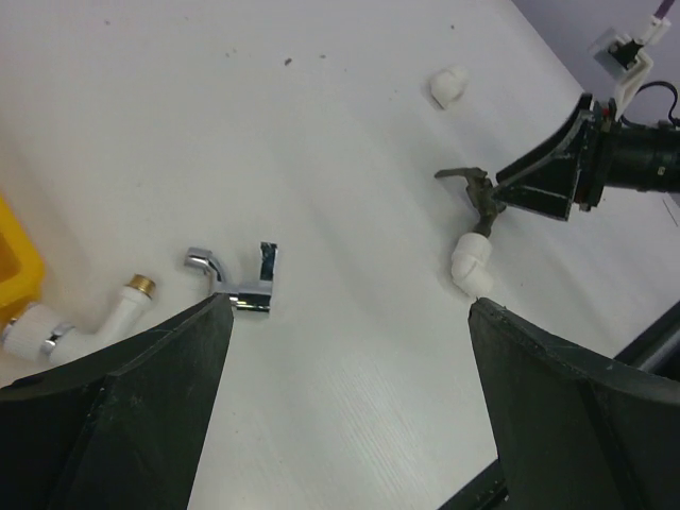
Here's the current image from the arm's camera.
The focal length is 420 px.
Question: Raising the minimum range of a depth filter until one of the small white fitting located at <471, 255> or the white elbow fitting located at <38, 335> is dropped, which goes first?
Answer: the white elbow fitting

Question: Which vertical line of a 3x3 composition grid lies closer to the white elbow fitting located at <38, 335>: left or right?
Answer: left

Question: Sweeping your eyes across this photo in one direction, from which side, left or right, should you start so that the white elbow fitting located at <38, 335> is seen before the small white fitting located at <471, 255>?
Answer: left

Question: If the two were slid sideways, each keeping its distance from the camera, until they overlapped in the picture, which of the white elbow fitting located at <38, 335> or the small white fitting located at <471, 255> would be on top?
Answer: the white elbow fitting

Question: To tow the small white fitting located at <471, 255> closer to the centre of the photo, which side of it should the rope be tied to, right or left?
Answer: left

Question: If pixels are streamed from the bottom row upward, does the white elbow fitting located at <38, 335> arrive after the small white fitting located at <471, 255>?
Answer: no

